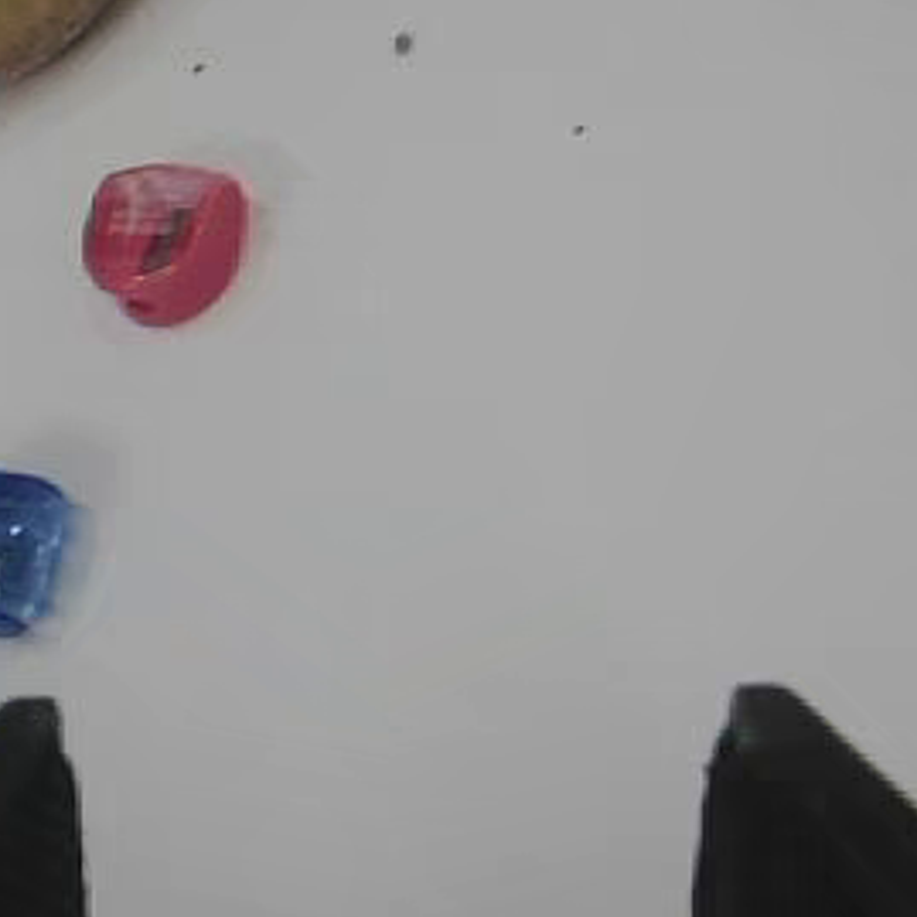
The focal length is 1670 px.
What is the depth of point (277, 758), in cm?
35.4
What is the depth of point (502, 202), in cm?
39.8
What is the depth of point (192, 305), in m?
0.41
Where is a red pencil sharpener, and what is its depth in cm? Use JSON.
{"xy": [165, 230], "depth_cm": 40.5}
